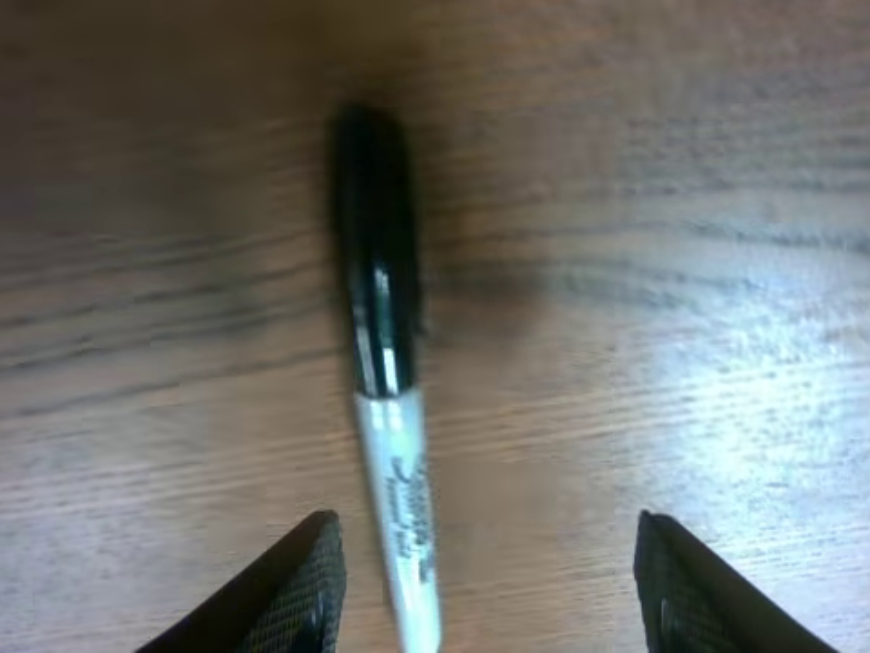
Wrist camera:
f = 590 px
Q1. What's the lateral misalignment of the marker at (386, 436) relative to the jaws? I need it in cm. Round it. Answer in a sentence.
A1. Compared with the fingertips, the marker at (386, 436) sits off to the side by 2 cm left.

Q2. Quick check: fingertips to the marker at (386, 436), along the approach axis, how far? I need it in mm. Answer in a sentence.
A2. The forward distance from the fingertips along the gripper's axis to the marker at (386, 436) is 32 mm.

